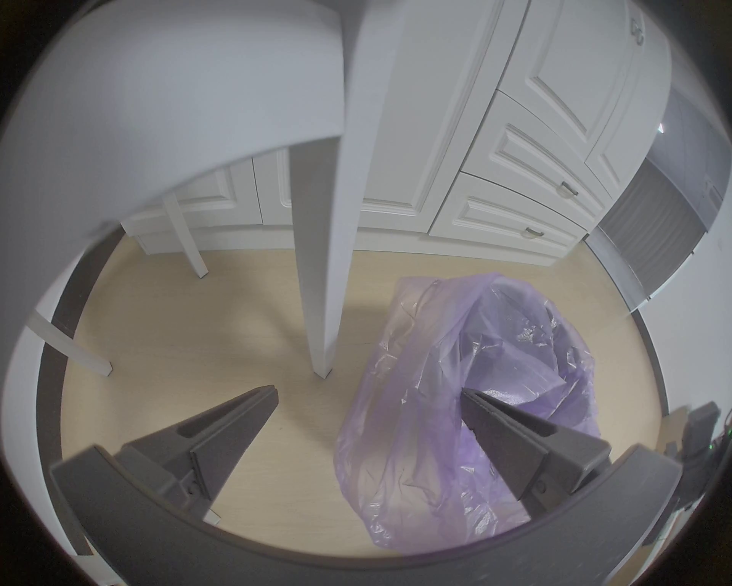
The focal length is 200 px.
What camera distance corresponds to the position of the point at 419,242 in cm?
52.6

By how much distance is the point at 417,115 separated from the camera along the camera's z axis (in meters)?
0.26

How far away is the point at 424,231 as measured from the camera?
1.596 ft

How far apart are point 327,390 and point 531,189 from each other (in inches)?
26.54

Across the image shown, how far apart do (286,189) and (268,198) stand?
43 millimetres

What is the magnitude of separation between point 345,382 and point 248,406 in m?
0.28

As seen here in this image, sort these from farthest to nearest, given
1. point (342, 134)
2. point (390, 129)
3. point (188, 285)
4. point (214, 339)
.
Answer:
point (188, 285)
point (214, 339)
point (390, 129)
point (342, 134)

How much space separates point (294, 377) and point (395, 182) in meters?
0.42

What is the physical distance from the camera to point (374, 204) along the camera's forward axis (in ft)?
1.33

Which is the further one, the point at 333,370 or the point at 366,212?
the point at 366,212

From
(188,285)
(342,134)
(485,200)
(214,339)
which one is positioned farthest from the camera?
(485,200)

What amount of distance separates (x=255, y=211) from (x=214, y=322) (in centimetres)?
24.2

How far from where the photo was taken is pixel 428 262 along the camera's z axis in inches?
21.93

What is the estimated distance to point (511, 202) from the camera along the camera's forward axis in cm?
42.3

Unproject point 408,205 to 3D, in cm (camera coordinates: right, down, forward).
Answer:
(9.7, -19.9, 41.6)

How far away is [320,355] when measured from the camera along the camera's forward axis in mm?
241

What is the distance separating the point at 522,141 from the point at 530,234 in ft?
1.18

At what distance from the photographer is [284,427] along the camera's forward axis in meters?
0.27

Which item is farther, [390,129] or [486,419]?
[390,129]

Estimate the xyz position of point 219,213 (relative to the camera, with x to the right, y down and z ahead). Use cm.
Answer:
(-31.0, -17.2, 34.5)

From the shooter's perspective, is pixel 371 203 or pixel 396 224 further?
pixel 396 224

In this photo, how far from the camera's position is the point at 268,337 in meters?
0.34

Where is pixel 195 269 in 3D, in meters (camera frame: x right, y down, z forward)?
(-0.385, -0.055, 0.362)
